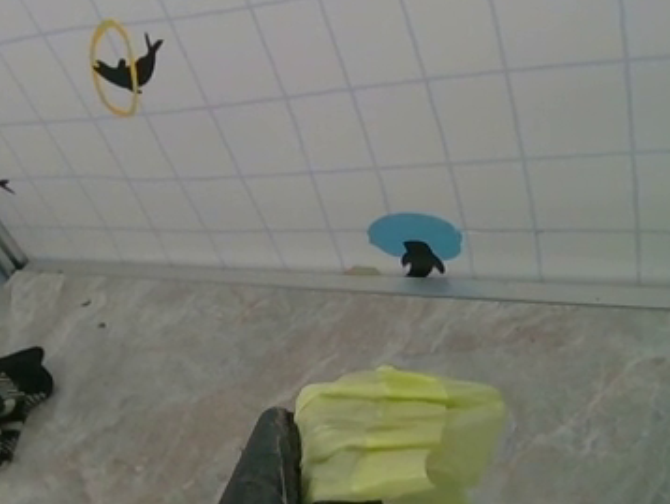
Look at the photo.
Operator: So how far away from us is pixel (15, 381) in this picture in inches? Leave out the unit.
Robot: 28.8
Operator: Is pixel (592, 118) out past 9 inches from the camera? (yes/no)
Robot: Yes.
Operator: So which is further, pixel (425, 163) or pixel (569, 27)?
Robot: pixel (425, 163)
